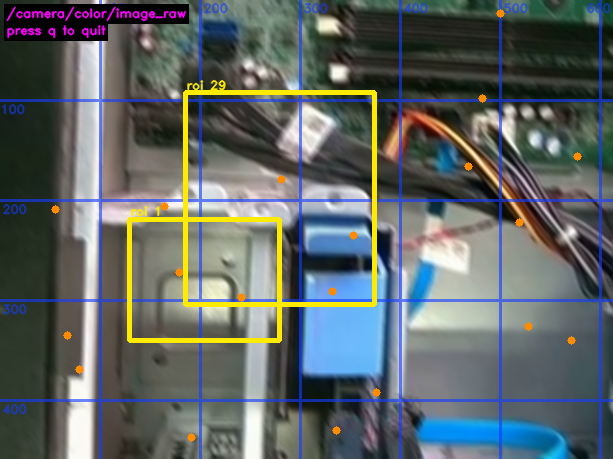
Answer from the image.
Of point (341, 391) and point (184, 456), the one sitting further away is point (184, 456).
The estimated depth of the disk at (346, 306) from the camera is 17 centimeters.
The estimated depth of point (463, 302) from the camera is 34 centimeters.
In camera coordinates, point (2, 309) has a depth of 15 centimeters.
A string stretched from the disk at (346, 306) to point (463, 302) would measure 18 centimeters.
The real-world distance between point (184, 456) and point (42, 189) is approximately 18 centimeters.
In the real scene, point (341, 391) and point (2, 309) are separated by 8 centimeters, point to point.
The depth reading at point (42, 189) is 14 centimeters.
